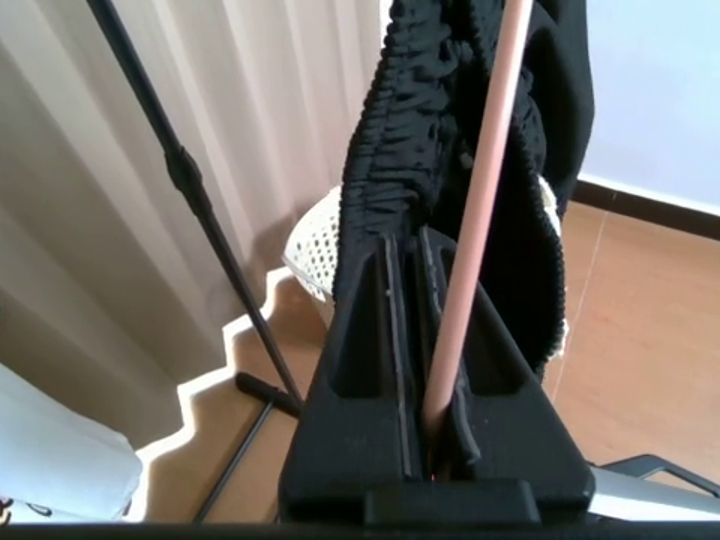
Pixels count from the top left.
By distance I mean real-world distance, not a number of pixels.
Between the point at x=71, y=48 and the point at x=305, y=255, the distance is 0.64 meters.
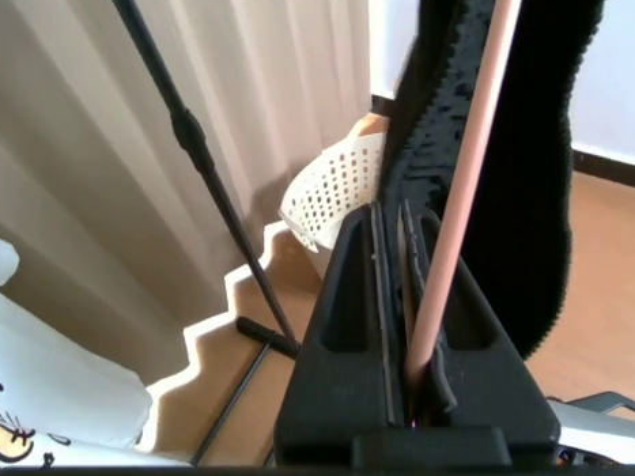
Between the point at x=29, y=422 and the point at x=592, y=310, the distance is 1.27 meters.
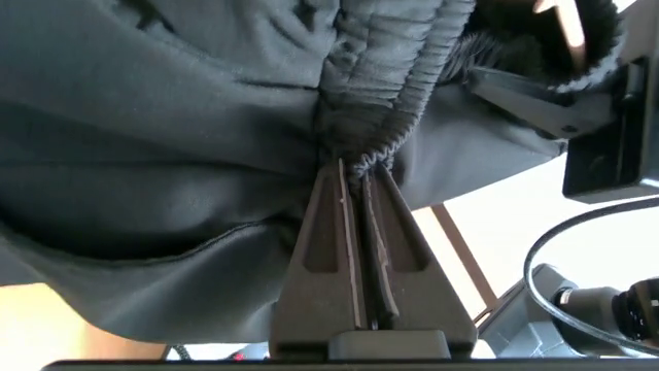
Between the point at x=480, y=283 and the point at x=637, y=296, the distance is 1.24 meters.
